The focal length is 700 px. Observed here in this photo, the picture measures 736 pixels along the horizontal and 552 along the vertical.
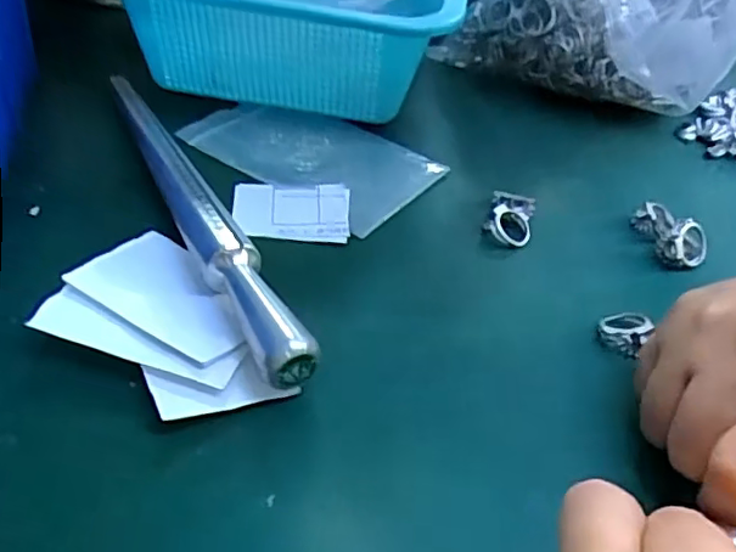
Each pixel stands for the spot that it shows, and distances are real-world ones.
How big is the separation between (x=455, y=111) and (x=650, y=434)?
0.253 meters

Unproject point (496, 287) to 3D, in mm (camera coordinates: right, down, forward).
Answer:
(58, 5, 312)

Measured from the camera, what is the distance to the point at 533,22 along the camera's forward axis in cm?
41.9

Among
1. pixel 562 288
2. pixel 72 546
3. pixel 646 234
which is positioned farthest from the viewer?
pixel 646 234

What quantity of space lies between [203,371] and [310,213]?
10.9cm

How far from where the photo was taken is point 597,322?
0.977 ft

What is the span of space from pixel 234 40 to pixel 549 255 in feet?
0.634

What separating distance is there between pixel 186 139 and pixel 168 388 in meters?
0.169

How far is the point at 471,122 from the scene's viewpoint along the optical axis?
0.422 metres

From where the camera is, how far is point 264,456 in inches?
9.14

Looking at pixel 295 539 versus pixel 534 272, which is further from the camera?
pixel 534 272

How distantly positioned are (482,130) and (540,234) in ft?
0.335

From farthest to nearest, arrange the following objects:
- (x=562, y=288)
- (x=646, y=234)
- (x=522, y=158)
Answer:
(x=522, y=158)
(x=646, y=234)
(x=562, y=288)

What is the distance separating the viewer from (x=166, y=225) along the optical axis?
310mm

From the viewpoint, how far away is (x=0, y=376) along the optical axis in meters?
0.241

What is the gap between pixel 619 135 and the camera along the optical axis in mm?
419

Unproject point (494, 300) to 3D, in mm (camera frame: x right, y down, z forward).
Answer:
(56, 11, 306)

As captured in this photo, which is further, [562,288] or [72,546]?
[562,288]

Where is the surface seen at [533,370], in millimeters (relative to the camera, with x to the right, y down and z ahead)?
(67, 38, 282)

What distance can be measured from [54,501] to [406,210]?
0.203m

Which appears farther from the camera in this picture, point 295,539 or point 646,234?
point 646,234

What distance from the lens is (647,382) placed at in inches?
9.61

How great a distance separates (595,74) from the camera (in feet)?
1.368
